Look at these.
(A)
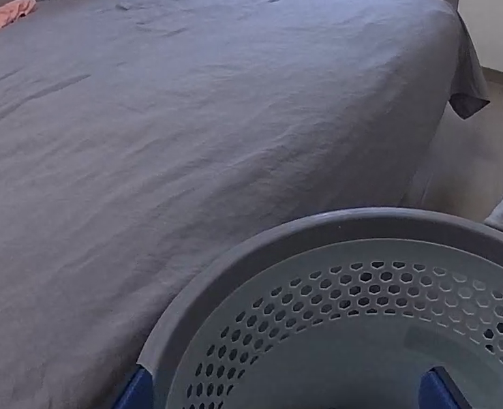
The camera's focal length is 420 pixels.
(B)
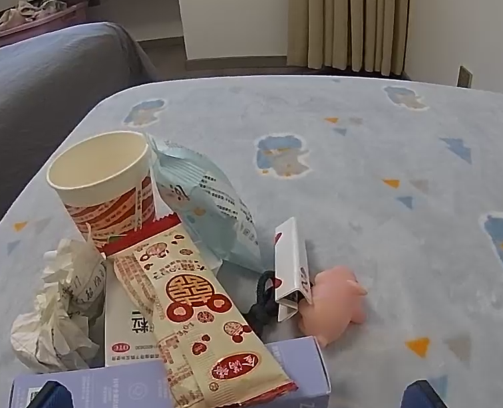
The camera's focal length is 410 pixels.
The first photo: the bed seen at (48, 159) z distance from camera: 332 mm
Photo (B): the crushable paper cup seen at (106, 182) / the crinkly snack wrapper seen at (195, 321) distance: 116 mm
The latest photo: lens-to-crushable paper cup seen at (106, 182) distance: 235 mm
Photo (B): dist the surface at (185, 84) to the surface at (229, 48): 1493 mm
